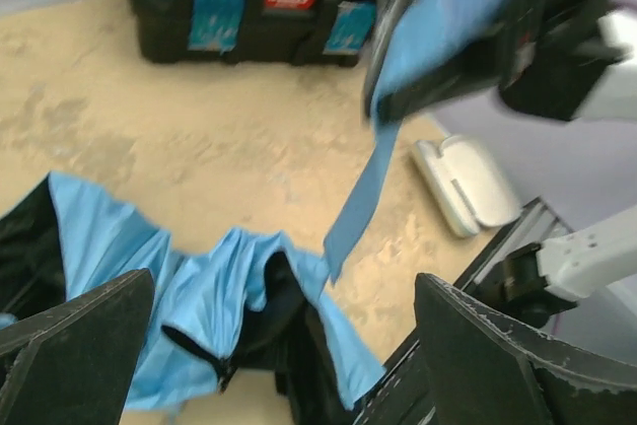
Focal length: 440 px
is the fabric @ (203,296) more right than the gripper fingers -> no
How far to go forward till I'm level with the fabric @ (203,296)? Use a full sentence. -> Counting only the direction the gripper points, the fabric @ (203,296) is ahead of the jaw tips by 3.8 in.
